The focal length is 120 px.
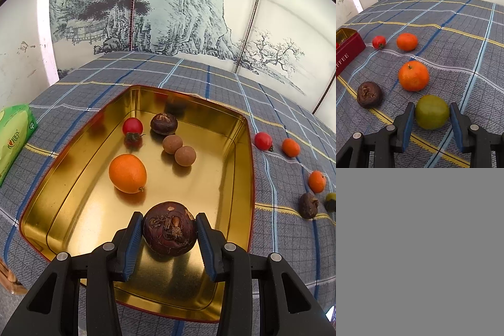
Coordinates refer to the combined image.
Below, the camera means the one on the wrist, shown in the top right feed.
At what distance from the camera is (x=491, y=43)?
7.27 inches

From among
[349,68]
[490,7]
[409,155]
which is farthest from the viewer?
[490,7]

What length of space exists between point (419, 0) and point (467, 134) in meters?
0.544

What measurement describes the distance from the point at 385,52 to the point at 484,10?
1.115ft

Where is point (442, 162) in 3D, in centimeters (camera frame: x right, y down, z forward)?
(2.2, 8.7, 10.3)

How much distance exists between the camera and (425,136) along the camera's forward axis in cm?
12.3

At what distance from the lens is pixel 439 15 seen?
11.26 inches

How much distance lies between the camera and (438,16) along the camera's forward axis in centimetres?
28.2

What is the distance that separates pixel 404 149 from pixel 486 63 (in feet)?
0.554

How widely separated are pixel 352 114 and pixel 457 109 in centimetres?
15.6

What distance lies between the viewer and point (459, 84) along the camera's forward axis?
0.495 feet

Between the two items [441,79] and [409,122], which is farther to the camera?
[441,79]

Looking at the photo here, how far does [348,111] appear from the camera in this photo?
164mm

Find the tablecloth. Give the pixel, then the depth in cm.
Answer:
[498,54], 16.7 cm

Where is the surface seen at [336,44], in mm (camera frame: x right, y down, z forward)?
(-283, -121, 290)

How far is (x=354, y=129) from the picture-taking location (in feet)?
0.472

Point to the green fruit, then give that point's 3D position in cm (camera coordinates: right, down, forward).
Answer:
[432, 112], at (1.2, 2.7, 10.6)

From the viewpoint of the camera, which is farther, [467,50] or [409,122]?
[467,50]

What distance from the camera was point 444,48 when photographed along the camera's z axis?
197 millimetres
